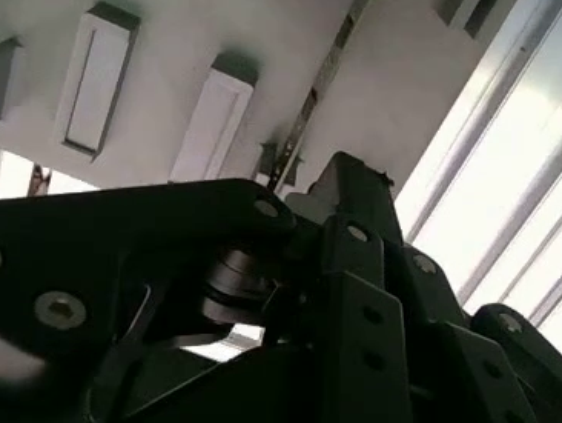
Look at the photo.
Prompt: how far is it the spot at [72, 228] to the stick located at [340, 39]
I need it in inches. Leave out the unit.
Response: 6.2

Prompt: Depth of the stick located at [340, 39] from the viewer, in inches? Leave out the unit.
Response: 8.8

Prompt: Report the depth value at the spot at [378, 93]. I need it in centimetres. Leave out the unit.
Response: 23.4

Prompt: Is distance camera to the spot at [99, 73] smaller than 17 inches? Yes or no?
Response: yes

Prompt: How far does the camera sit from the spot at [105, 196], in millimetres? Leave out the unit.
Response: 99

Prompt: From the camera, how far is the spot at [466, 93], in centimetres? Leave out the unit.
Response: 23.8

